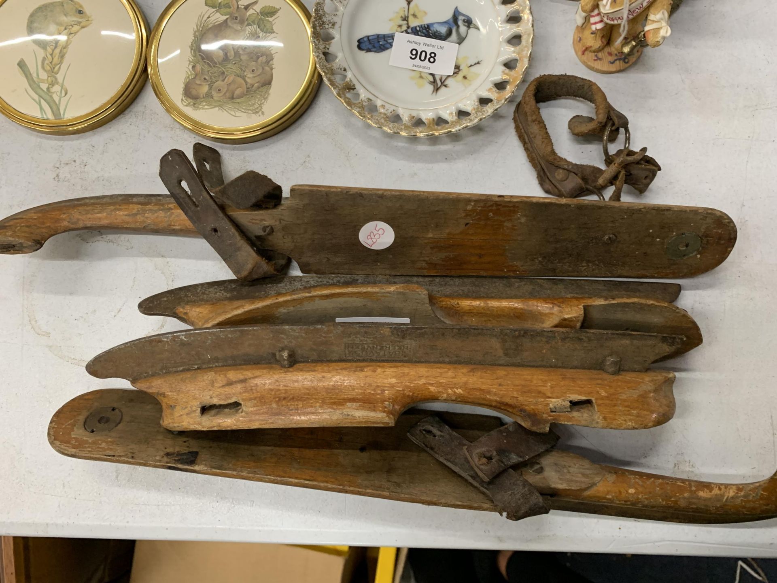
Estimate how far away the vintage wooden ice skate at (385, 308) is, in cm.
41.8
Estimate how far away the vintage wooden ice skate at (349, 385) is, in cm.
39.5
